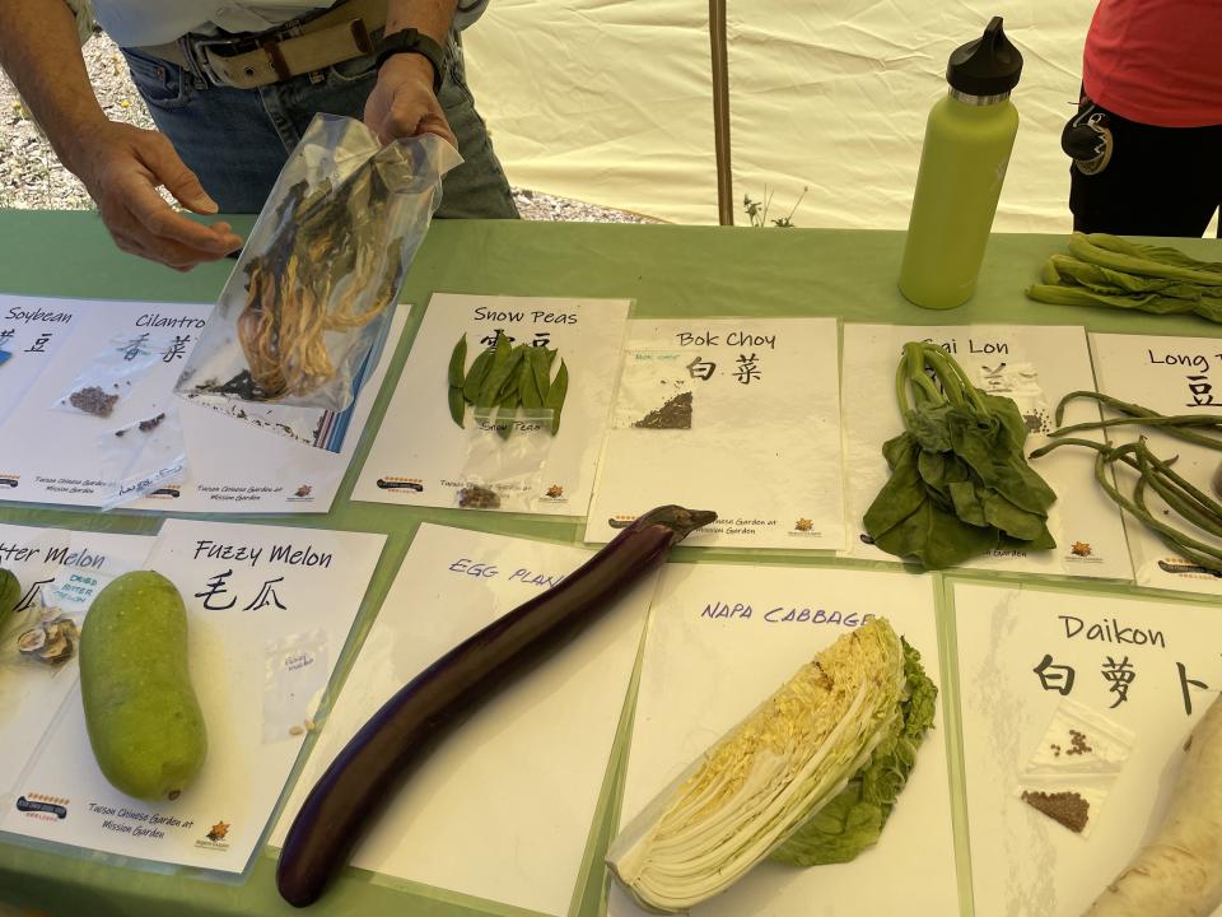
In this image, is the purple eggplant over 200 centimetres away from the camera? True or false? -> false
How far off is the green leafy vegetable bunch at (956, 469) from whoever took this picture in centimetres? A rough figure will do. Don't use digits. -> ninety-two centimetres
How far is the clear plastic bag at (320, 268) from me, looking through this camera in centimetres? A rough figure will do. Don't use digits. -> ninety-eight centimetres
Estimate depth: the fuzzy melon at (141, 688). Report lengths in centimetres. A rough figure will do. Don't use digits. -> eighty-four centimetres
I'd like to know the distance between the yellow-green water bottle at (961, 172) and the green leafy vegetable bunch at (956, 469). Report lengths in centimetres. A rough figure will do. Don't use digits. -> twenty-six centimetres
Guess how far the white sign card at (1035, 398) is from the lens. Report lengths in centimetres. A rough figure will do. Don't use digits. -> one hundred centimetres
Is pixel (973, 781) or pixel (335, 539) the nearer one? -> pixel (973, 781)
